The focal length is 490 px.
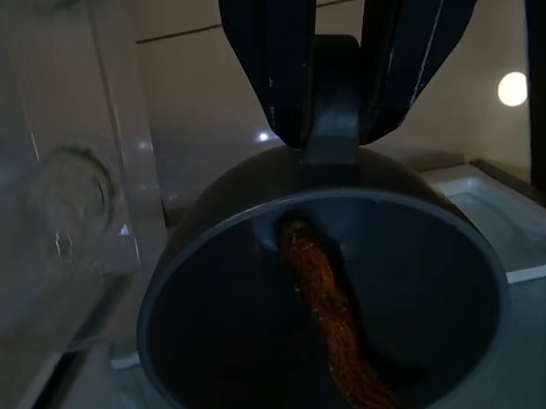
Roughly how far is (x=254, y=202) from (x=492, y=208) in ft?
1.866

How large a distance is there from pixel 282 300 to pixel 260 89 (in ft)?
0.424

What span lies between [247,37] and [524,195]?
57.2 centimetres

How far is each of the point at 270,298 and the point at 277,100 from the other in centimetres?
12.5

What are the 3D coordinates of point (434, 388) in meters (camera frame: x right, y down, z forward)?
(0.052, 0.060, 0.156)

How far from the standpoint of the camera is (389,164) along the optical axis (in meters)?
0.110

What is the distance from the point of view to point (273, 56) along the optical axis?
2.93 inches

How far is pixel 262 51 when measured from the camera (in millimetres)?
75

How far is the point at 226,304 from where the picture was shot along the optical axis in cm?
18.3

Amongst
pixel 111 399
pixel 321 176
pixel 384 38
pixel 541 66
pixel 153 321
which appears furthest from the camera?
pixel 541 66

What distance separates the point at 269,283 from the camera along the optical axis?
0.197 metres

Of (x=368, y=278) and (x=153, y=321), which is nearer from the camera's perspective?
(x=153, y=321)

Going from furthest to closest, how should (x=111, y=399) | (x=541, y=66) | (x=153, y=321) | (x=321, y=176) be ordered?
1. (x=541, y=66)
2. (x=111, y=399)
3. (x=153, y=321)
4. (x=321, y=176)

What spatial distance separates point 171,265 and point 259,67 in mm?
52

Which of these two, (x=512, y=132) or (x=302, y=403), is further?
(x=512, y=132)

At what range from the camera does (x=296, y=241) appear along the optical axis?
0.568 feet

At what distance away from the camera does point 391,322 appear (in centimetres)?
17.9

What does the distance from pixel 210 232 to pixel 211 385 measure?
0.079 meters

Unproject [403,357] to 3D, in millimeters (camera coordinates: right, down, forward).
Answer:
(46, 54, 171)

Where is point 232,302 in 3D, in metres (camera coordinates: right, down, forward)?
(-0.015, 0.037, 0.185)

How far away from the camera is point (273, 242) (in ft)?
0.634

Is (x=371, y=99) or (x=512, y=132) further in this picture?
(x=512, y=132)

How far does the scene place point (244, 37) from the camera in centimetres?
7.4
